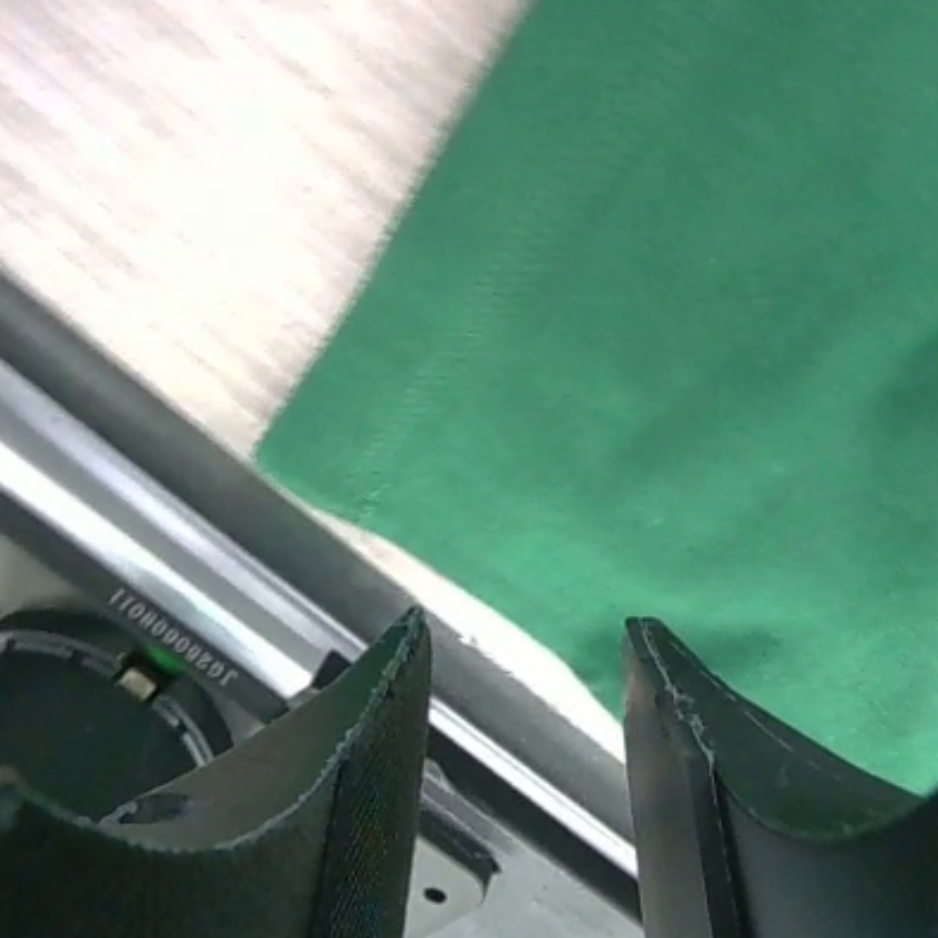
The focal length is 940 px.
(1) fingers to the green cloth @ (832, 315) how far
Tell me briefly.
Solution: That's about 0.070 m.
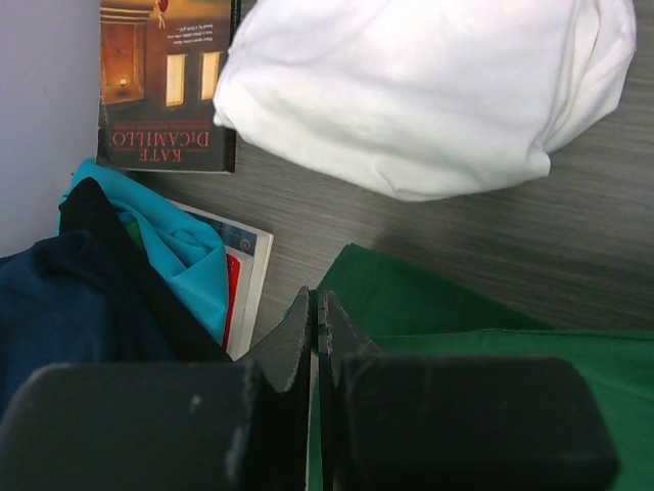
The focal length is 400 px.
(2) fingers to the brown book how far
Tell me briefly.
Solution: That's about 0.290 m.
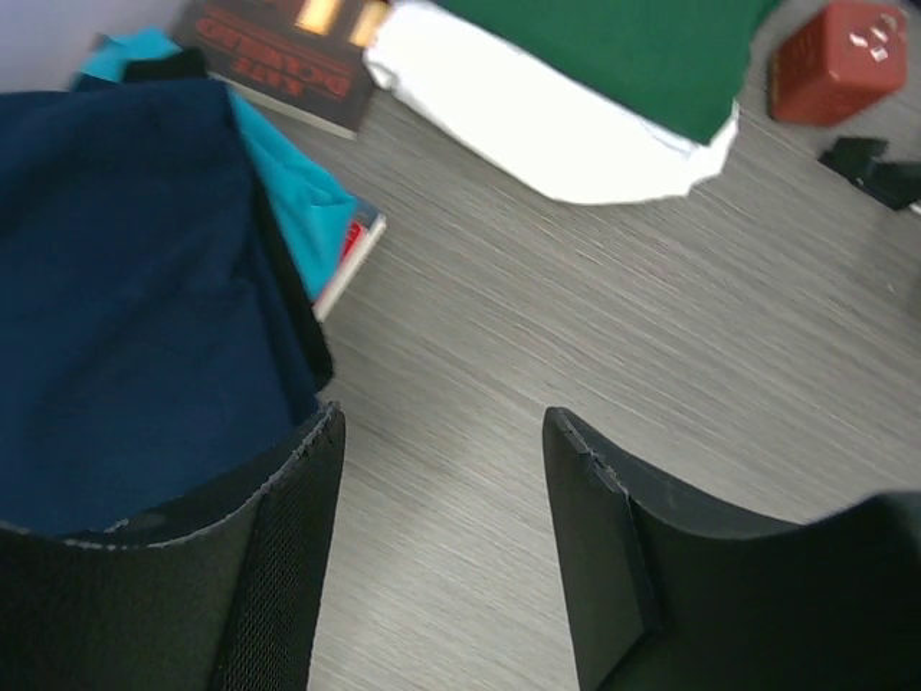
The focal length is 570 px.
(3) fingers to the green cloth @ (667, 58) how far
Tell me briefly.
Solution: That's about 0.302 m.
